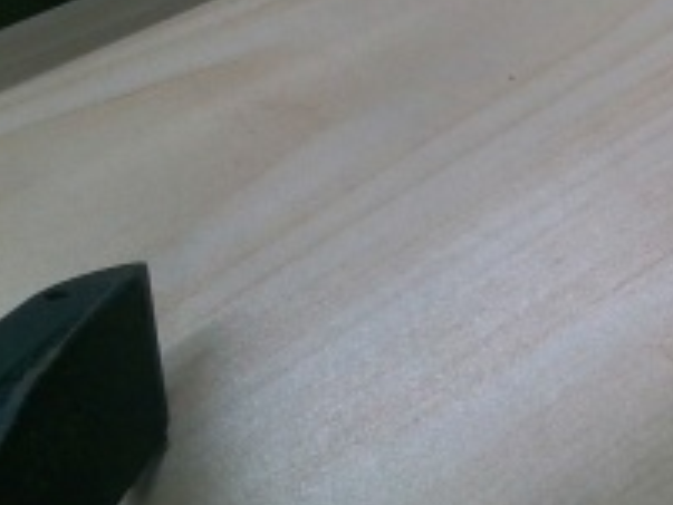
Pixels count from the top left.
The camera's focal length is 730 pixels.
I want the one farther from the camera, pixel (162, 18) or pixel (343, 195).
Answer: Pixel (162, 18)
I want the one farther from the camera, pixel (51, 61) or pixel (524, 255).
Answer: Pixel (51, 61)
I want the one farther from the camera, pixel (547, 409) or pixel (41, 152).
Answer: Pixel (41, 152)
Compute the norm of the vector from pixel (319, 48) to pixel (162, 18).
Answer: 3.4 centimeters
Estimate depth: pixel (319, 48).
Answer: 15.4 centimeters
I need the actual distance from pixel (343, 195) to pixel (524, 255), not the on-screen one.
Answer: 3.5 centimeters
Please determine how far apart pixel (41, 152) and pixel (547, 409) are.
Answer: 10.7 centimeters
